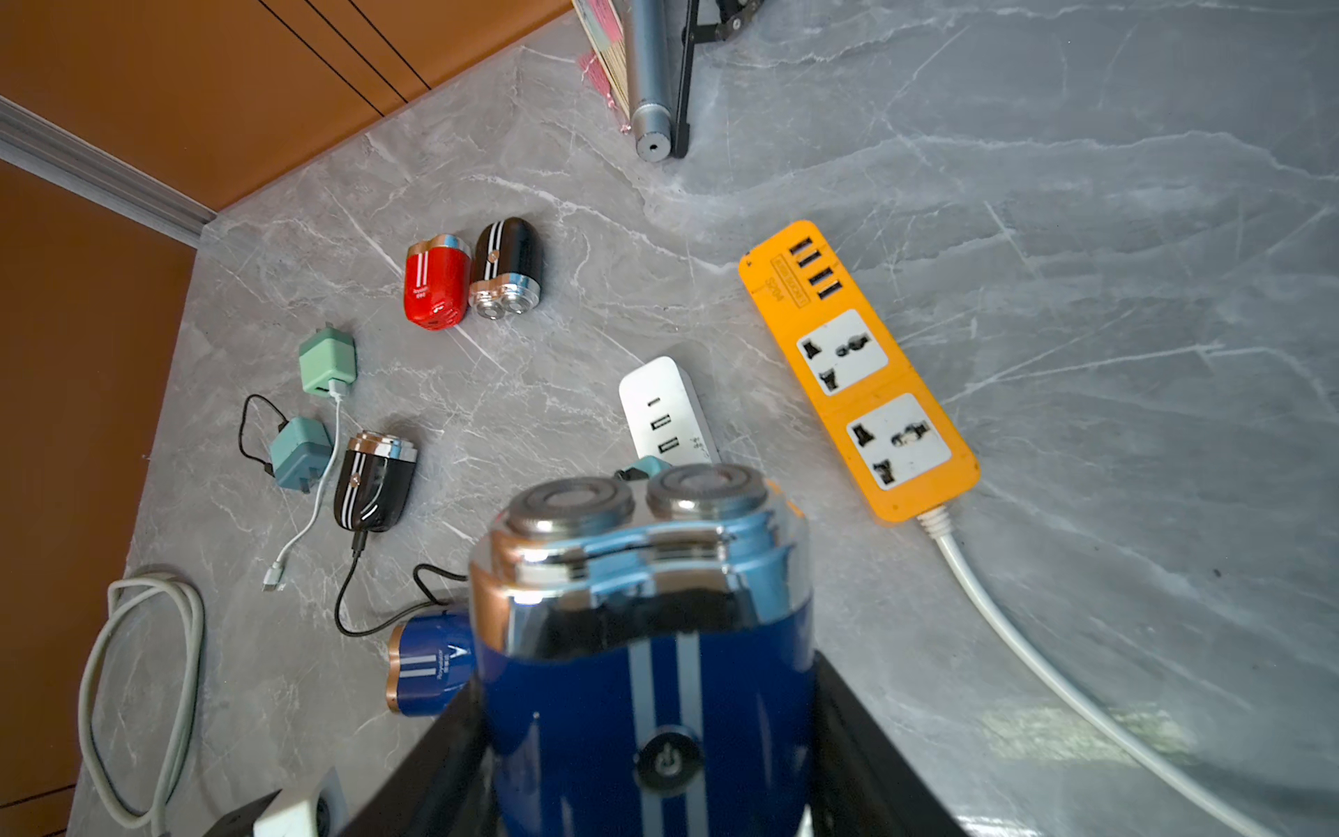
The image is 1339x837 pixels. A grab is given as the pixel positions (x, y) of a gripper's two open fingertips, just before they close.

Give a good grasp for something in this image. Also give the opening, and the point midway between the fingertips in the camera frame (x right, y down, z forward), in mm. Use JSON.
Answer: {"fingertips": [[307, 405], [371, 361]], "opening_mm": 82, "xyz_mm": [-287, -21, 427]}

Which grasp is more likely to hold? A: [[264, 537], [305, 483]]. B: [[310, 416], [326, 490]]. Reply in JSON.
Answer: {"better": "B", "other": "finger_hits_object"}

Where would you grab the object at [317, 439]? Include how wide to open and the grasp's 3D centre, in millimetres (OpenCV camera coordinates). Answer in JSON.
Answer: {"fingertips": [[299, 503], [327, 411]], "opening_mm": 77, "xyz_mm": [-301, 39, 415]}

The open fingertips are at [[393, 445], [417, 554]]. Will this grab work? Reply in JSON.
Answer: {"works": false, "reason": "finger_hits_object"}

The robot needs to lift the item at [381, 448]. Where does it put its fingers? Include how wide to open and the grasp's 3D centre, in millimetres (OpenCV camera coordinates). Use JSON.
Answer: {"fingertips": [[381, 428], [406, 530]], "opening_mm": 88, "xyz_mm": [-205, 50, 370]}

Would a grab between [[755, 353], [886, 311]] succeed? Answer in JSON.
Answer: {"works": true}

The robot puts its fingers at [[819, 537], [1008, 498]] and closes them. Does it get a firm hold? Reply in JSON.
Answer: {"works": false, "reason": "off_balance"}

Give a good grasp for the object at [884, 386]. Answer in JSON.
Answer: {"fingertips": [[785, 404], [902, 336]]}

